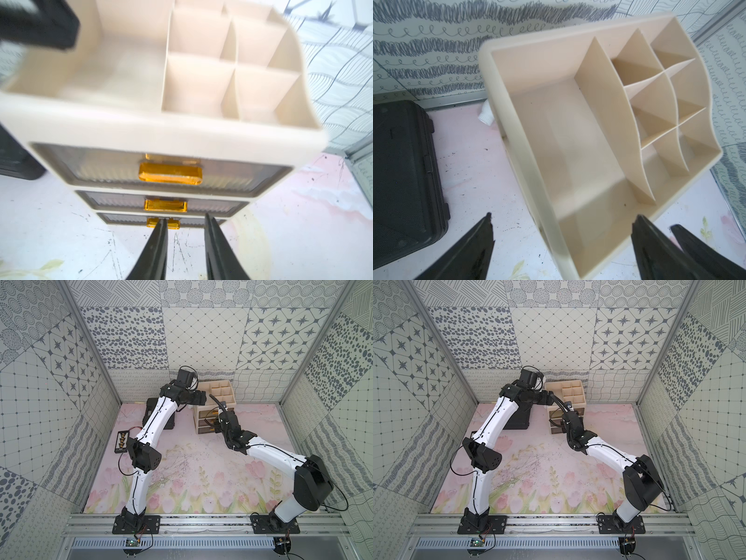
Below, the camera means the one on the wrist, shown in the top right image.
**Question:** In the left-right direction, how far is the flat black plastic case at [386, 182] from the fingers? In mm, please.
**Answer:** Should be 264 millimeters to the left.

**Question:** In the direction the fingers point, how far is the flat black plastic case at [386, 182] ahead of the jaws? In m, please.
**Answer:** 0.118 meters.

